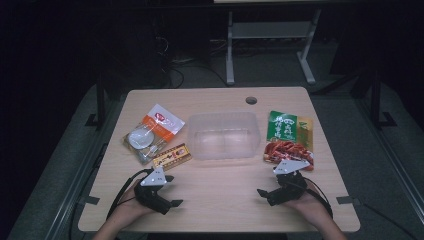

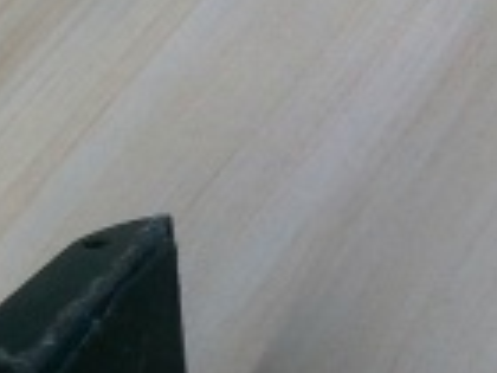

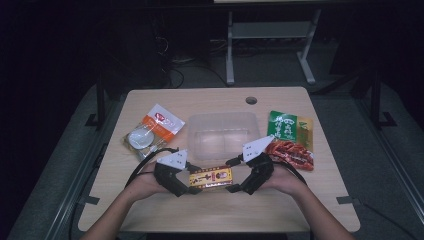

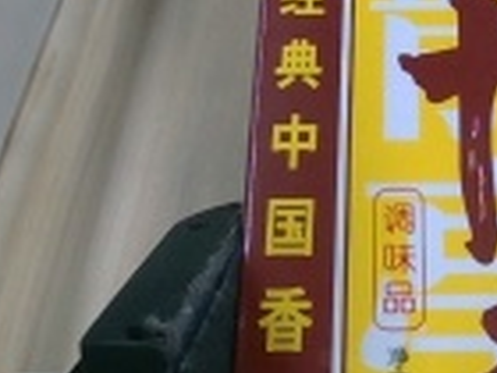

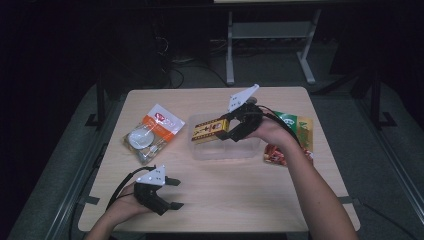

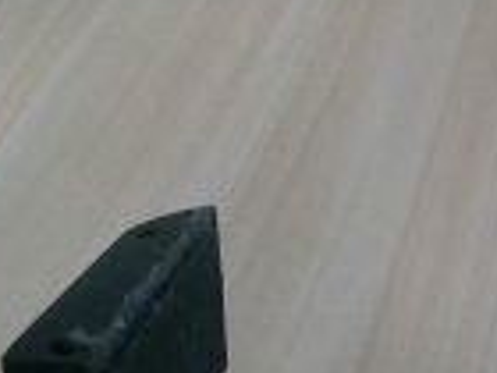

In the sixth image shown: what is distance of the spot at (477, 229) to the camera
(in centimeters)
14.9 cm
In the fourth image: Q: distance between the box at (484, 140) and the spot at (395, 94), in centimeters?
1.1 cm
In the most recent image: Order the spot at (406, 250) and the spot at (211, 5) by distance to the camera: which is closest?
the spot at (406, 250)
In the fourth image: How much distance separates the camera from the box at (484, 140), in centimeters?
8.1 cm
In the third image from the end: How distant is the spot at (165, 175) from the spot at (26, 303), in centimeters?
4.5 cm
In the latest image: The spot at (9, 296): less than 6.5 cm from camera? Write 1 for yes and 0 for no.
0
